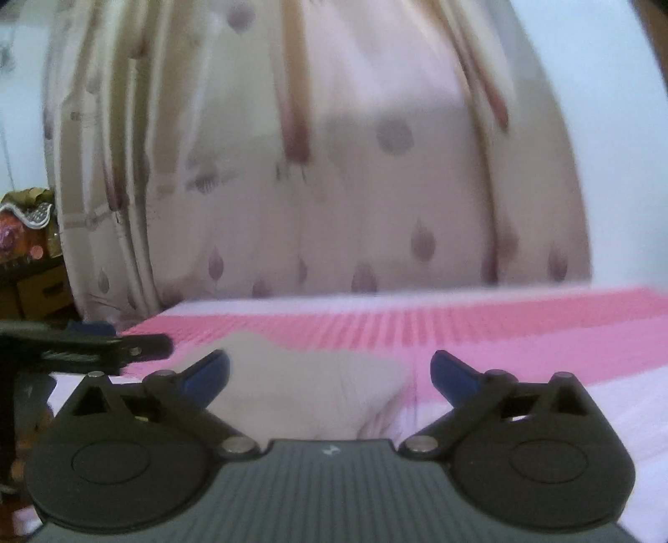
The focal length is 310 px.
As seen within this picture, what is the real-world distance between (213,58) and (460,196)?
2.291ft

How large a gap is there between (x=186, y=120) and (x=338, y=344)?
656 mm

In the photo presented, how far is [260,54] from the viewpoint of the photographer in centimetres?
58.7

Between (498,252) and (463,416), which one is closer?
(463,416)

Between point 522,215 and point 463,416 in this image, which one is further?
point 522,215

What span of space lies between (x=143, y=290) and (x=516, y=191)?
37.13 inches

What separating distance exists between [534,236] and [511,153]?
0.17m

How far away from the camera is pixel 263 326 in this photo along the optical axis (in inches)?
22.01

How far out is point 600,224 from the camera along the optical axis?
0.51m

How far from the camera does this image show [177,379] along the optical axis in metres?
0.09

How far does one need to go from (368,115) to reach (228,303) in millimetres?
544

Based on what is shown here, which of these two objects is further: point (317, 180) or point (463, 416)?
point (317, 180)

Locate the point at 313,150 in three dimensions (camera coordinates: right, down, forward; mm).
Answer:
(-44, -268, 598)

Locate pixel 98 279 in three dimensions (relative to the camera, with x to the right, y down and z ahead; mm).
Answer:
(-844, -11, 879)

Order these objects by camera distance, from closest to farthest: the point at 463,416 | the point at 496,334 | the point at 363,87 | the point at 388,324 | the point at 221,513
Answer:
the point at 221,513 < the point at 463,416 < the point at 496,334 < the point at 388,324 < the point at 363,87

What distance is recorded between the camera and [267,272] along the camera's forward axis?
2.397ft

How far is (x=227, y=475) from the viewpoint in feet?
0.14

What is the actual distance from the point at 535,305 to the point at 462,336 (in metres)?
0.19

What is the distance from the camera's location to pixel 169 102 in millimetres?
620

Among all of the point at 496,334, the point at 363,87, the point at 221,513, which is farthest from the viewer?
the point at 363,87

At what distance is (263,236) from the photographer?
2.330 ft

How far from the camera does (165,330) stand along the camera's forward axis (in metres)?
0.59

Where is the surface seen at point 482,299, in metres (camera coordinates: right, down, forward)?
(0.277, 0.033, 0.541)
